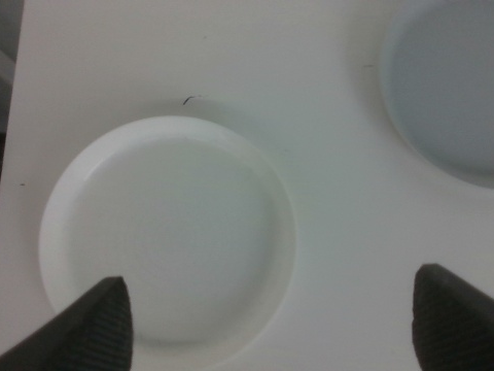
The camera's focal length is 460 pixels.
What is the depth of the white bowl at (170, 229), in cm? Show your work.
Actual span: about 19.0 cm
Edges: (68, 166), (273, 314)
Apparent span = sqrt((273 - 68)^2 + (314 - 166)^2) = 253 px
Distance = focal length * actual span / apparent span = 460 * 19.0 / 253 = 34.5 cm
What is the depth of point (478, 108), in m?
0.388
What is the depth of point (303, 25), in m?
0.400
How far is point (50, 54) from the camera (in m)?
0.388
